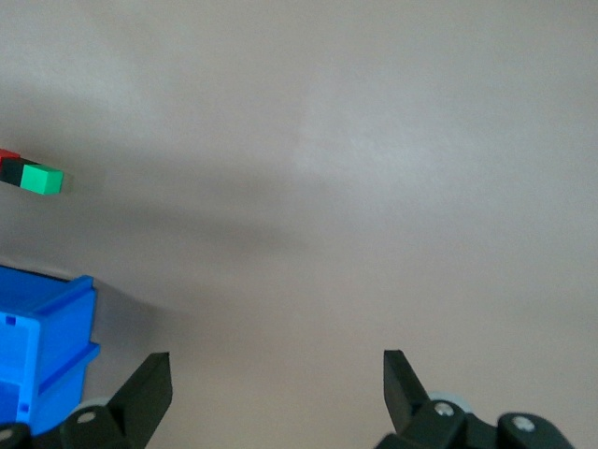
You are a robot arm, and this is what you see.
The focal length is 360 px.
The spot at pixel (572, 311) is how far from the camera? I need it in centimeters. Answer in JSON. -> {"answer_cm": 54.7}
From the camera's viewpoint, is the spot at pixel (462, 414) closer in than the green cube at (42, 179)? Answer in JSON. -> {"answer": true}
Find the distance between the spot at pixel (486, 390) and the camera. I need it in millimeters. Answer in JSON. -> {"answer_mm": 577}
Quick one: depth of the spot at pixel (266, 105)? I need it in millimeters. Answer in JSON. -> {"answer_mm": 521}
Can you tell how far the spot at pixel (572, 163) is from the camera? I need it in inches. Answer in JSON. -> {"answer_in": 20.1}
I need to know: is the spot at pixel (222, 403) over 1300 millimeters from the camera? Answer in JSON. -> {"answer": false}
